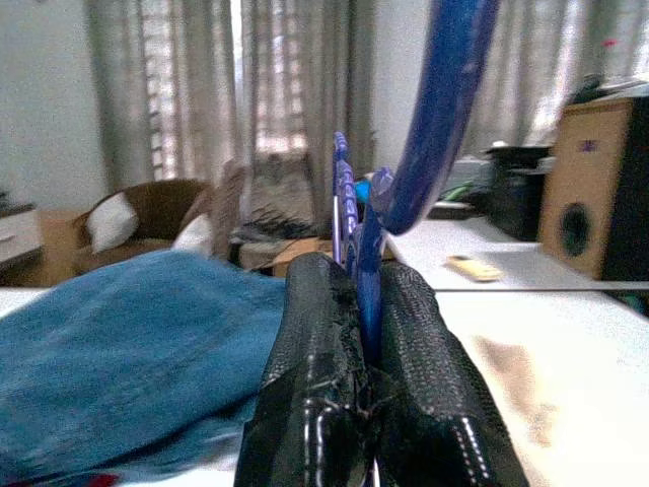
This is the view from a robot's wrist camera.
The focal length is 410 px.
What's the range from the camera to the spot at (546, 340)?
The spot at (546, 340) has a depth from the camera of 547 mm.

What's the range from the camera to the spot at (290, 293)?
The spot at (290, 293) has a depth from the camera of 78 mm.

What's the range from the camera to the spot at (371, 297)?
The spot at (371, 297) has a depth from the camera of 77 mm.

What's the range from the camera to the spot at (298, 265)?
The spot at (298, 265) has a depth from the camera of 87 mm.

What's the range from the camera to the spot at (442, 323)?
The spot at (442, 323) has a depth from the camera of 71 mm.

What's the range from the camera to the spot at (567, 201)?
The spot at (567, 201) has a depth from the camera of 841 mm.

At what distance from the camera does the spot at (148, 259) appear?
The spot at (148, 259) is at a depth of 263 mm.

